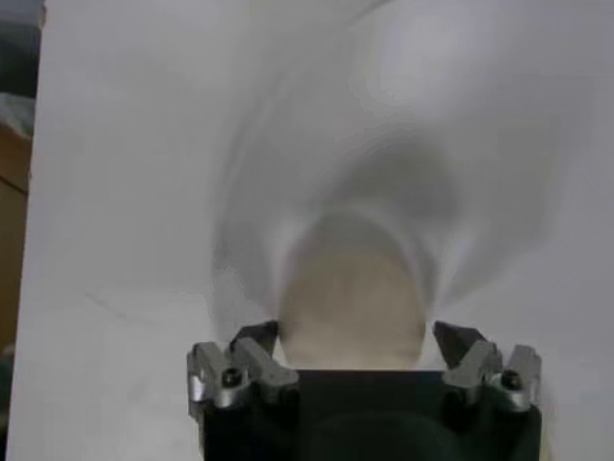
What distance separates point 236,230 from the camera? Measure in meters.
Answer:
roughly 0.234 m
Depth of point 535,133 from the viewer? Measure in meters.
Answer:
roughly 0.227 m
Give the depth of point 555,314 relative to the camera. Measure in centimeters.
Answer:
roughly 23.5 cm
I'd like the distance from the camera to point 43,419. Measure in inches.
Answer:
roughly 10.5 in
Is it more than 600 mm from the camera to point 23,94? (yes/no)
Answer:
yes
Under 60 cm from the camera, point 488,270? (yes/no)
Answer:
yes
